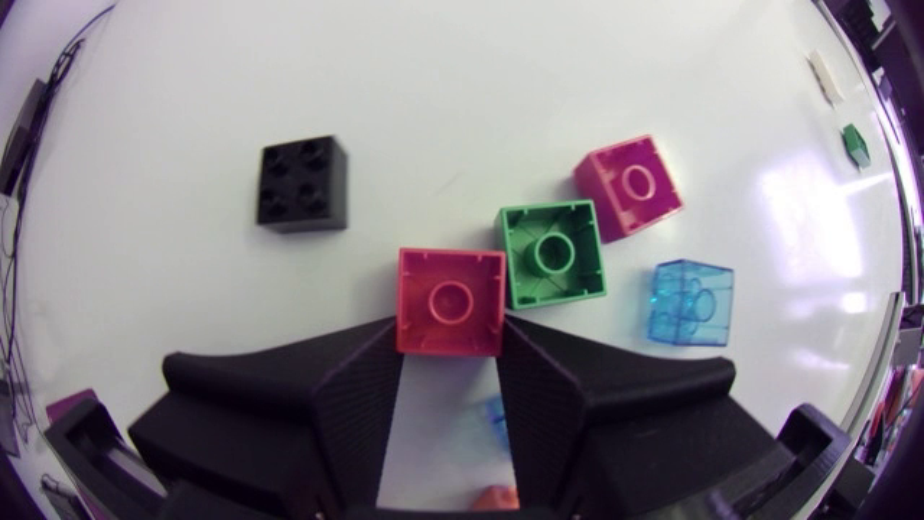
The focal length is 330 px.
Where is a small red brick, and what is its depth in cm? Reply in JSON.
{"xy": [451, 302], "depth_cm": 10.3}
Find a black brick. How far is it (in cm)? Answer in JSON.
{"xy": [305, 185], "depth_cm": 10.4}
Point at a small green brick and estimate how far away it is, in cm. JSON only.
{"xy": [552, 252], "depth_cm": 10.7}
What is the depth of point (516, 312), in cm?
11.5
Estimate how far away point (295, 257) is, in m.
0.120
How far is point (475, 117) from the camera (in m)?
0.129
